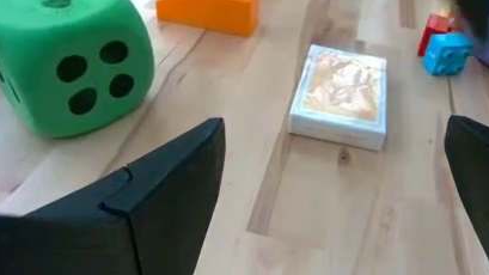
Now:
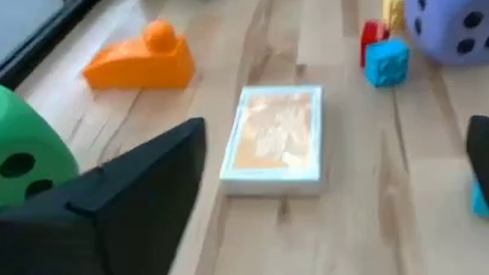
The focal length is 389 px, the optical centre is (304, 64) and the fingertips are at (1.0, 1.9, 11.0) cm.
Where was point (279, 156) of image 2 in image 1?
[346, 108]
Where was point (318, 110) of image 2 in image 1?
[384, 78]
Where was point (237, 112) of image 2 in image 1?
[306, 63]
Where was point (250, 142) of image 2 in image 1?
[319, 90]
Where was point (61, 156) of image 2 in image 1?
[148, 56]
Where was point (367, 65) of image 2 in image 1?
[427, 53]
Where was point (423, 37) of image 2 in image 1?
[484, 39]
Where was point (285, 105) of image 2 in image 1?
[352, 67]
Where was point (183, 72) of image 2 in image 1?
[251, 22]
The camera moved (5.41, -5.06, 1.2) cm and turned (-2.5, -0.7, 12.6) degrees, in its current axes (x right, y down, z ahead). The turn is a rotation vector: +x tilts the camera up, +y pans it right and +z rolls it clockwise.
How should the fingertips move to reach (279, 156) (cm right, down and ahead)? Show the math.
Same point in image 1: (346, 108)
Lens distortion: small
Corrected for the turn = (346, 108) rotated by (2.5, 0.7, -12.6) degrees = (357, 80)
Shift in x = 357 - 279 = 78 px
Pixels from centre = 357 - 304 = 53 px
Depth = (focal length * move right - pixels from centre * move ahead) / shift = (389 * 5.41 - 53 * 1.2) / 78 = (2104.49 - 63.6) / 78 = 2040.89 / 78 = 26.2 cm
Right of the camera = (x - centre x) * depth / focal length = (279 - 304) * 26.2 / 389 = -1.7 cm
Down from the camera = (y - centre y) * depth / focal length = (156 - 64) * 26.2 / 389 = 6.2 cm
From the fingertips = (right, down, depth) - fingertips = (-1.7, 6.2, 26.2) - (1.0, 1.9, 11.0) = (-2.7, 4.3, 15.2) cm
Is that point where the fingertips would close? no
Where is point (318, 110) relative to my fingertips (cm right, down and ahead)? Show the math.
Same point in image 1: (384, 78)
Lens distortion: small
Corrected for the turn = (384, 78) rotated by (2.5, 0.7, -12.6) degrees = (388, 43)
Shift in x = 388 - 318 = 70 px
Pixels from centre = 388 - 304 = 84 px
Depth = (focal length * move right - pixels from centre * move ahead) / shift = (389 * 5.41 - 84 * 1.2) / 70 = (2104.49 - 100.8) / 70 = 2003.69 / 70 = 28.6 cm
Right of the camera = (x - centre x) * depth / focal length = (318 - 304) * 28.6 / 389 = 1.0 cm
Down from the camera = (y - centre y) * depth / focal length = (110 - 64) * 28.6 / 389 = 3.4 cm
From the fingertips = (right, down, depth) - fingertips = (1.0, 3.4, 28.6) - (1.0, 1.9, 11.0) = (0.0, 1.5, 17.6) cm
Is that point where the fingertips would close? no
